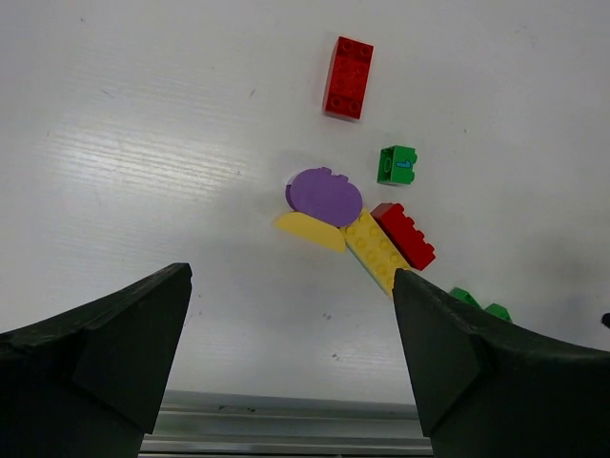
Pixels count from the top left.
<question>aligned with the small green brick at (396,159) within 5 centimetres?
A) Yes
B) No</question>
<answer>B</answer>
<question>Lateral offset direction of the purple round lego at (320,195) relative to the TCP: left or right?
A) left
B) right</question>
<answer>B</answer>
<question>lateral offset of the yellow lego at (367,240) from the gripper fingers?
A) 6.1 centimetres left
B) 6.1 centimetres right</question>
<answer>B</answer>
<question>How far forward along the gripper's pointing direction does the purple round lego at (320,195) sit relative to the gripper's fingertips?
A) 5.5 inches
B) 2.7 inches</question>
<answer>A</answer>
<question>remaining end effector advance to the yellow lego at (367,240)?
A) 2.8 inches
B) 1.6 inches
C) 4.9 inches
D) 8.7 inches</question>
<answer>C</answer>
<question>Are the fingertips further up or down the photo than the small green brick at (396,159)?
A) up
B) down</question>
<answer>B</answer>
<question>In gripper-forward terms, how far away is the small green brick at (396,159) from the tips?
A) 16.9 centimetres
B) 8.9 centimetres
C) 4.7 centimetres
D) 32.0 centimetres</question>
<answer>A</answer>
